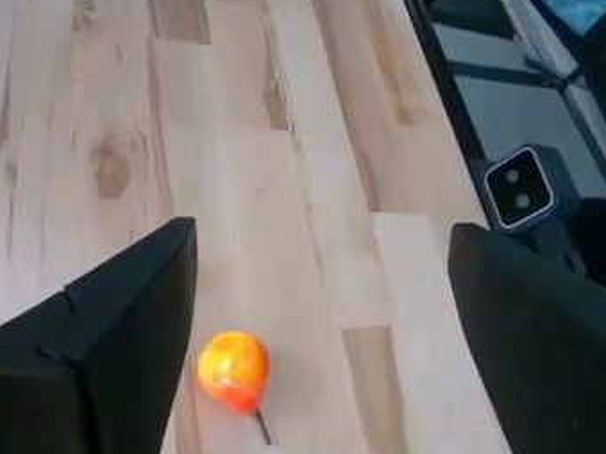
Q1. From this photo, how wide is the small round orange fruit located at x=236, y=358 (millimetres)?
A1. about 31 millimetres

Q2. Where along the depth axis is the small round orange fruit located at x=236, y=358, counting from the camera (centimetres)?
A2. about 25.3 centimetres

